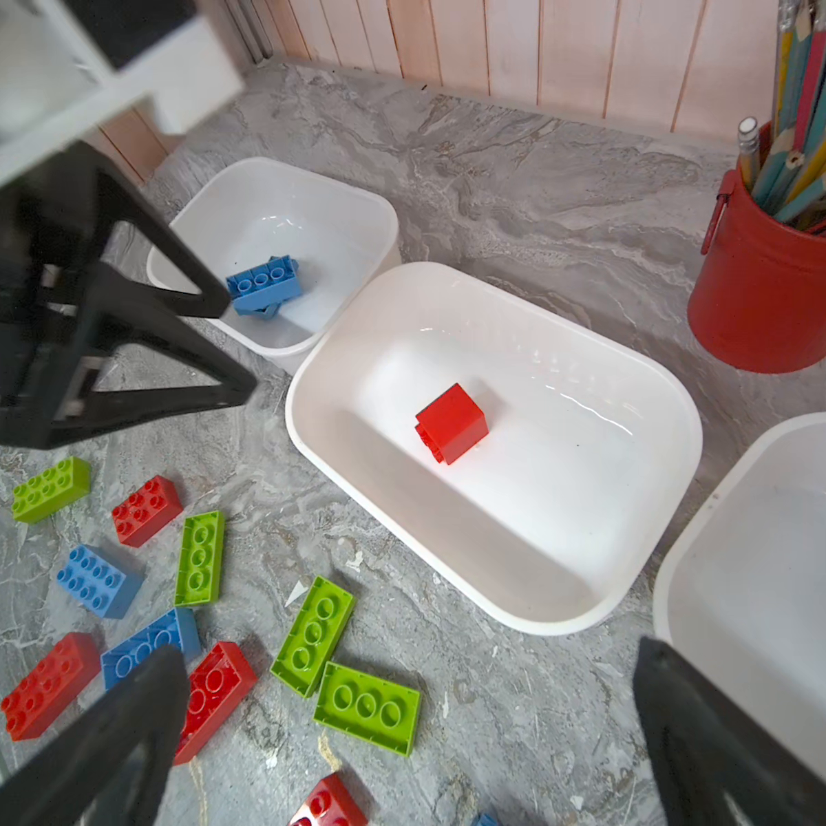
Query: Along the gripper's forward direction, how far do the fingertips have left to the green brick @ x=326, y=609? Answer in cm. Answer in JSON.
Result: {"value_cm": 16.5}
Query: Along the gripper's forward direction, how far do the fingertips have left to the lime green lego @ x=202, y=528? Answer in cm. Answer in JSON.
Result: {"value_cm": 22.8}
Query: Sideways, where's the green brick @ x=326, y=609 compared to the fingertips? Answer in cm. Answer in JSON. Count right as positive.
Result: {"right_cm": -6.3}
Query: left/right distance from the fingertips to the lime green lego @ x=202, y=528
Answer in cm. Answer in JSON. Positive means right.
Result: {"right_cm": -17.3}
